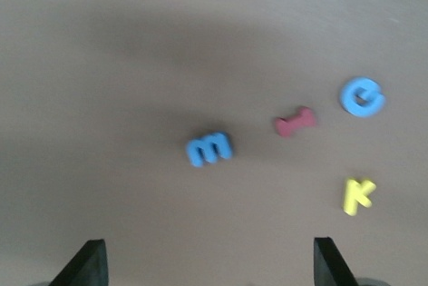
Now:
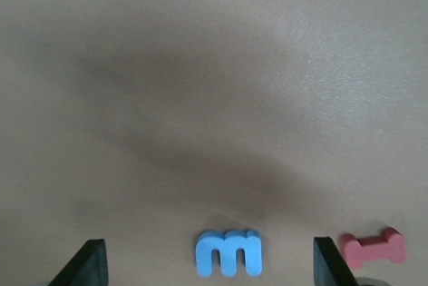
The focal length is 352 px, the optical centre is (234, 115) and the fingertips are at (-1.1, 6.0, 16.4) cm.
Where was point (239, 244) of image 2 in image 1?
[212, 141]
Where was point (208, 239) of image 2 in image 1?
[192, 142]
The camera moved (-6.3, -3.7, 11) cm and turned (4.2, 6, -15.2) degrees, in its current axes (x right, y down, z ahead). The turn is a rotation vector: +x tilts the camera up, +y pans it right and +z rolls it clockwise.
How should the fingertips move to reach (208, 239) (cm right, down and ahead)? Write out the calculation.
Match in image 1: (192, 142)
Lens distortion: small
Corrected for the turn = (192, 142) rotated by (-4.2, -6, 15.2) degrees = (145, 151)
Shift in y = 151 - 239 = -88 px
Pixels from centre = 151 - 115 = 36 px
Depth = (focal length × move down - pixels from centre × move ahead) / shift = (352 × (-3.7) - 36 × 11) / (-88) = (-1302.4 - 396) / (-88) = -1698.4 / (-88) = 19.3 cm
Right of the camera = (x - centre x) × depth / focal length = (208 - 234) × 19.3 / 352 = -1.4 cm
Down from the camera = (y - centre y) × depth / focal length = (239 - 115) × 19.3 / 352 = 6.8 cm
From the fingertips = (right, down, depth) - fingertips = (-1.4, 6.8, 19.3) - (-1.1, 6.0, 16.4) = (-0.3, 0.8, 2.9) cm
Between the fingers? no
